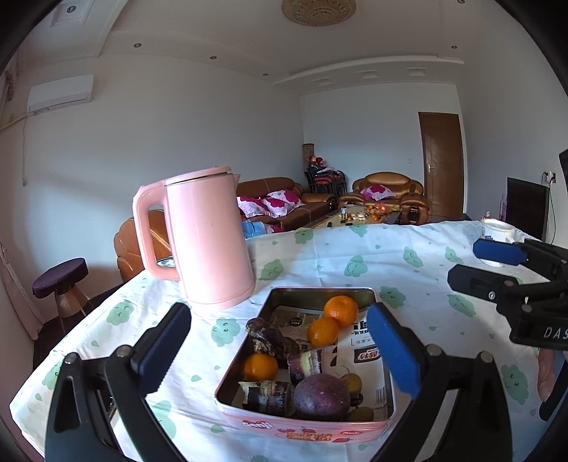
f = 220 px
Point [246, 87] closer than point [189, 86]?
No.

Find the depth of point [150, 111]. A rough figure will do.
1.9m.

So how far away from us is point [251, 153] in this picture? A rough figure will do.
3.3m.

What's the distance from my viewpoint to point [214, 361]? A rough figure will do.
0.2m.

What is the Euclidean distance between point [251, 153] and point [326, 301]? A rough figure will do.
3.4m.

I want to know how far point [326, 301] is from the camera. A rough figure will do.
0.3m.

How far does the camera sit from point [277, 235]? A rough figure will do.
0.5m.

